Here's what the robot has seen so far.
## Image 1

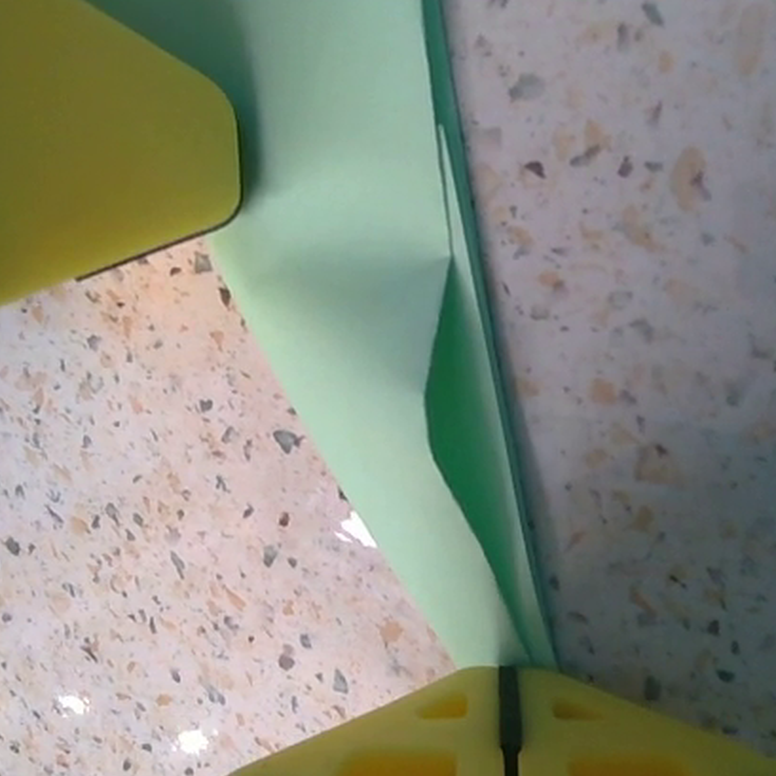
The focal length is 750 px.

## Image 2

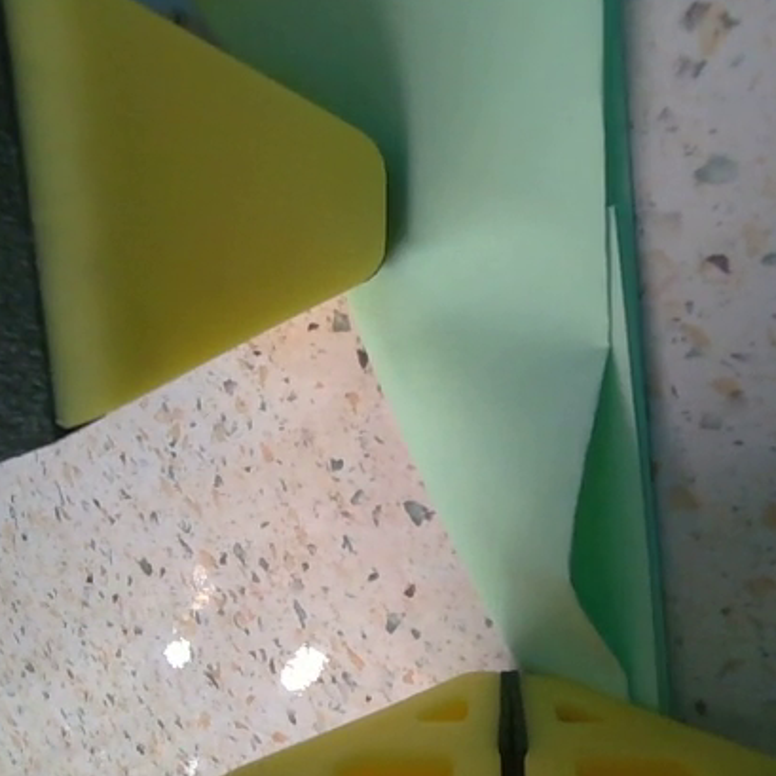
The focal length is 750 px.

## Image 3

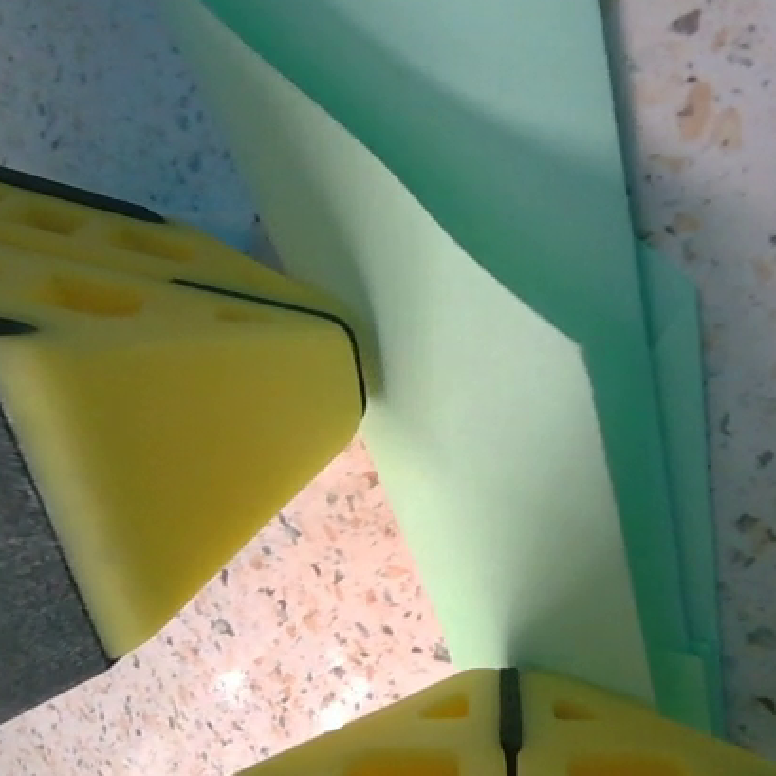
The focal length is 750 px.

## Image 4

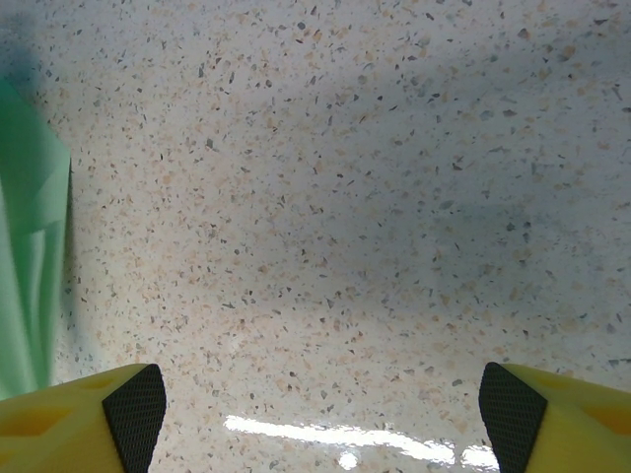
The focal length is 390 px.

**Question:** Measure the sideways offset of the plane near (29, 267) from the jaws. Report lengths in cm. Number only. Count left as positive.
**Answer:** 15

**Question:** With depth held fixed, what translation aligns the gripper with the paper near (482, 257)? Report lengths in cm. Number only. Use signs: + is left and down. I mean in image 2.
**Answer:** 0, -5

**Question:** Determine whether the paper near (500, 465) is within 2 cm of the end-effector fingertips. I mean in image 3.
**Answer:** No.

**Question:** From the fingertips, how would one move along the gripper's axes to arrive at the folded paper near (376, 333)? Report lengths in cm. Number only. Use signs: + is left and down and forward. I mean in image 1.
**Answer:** 2, -4, 2

